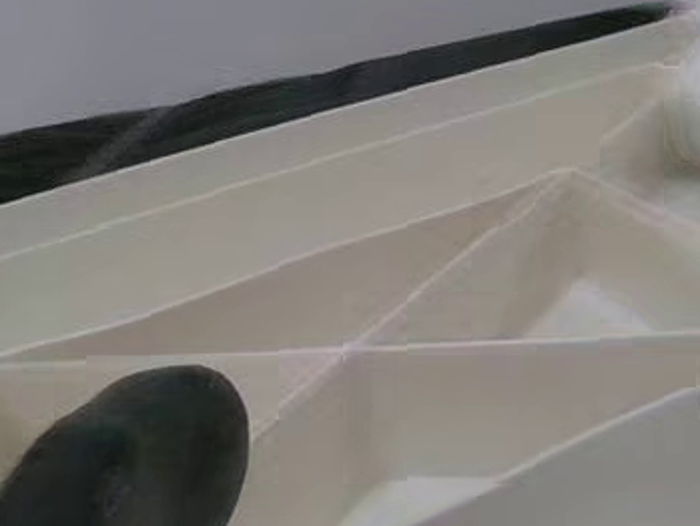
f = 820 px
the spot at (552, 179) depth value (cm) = 21.1
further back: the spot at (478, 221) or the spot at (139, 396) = spot at (478, 221)
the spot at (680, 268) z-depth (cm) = 18.9
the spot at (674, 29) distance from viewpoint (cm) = 30.9
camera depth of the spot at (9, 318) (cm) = 23.2
